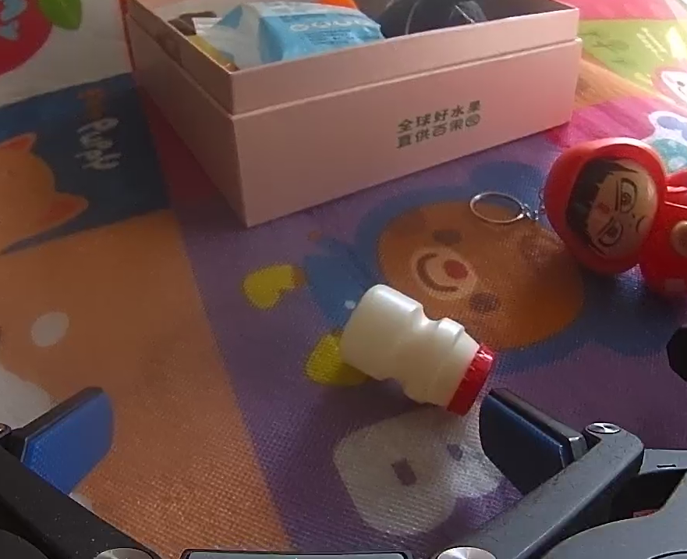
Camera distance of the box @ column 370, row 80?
8.9 inches

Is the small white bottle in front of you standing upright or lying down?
Lying on its side

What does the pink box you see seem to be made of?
Cardboard

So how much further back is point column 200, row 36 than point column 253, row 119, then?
3.1 inches

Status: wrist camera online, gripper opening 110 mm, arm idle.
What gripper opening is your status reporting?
My status reports a gripper opening of 110 mm.

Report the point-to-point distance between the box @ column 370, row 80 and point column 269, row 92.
1.7 inches

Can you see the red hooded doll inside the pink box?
No, it's outside the box

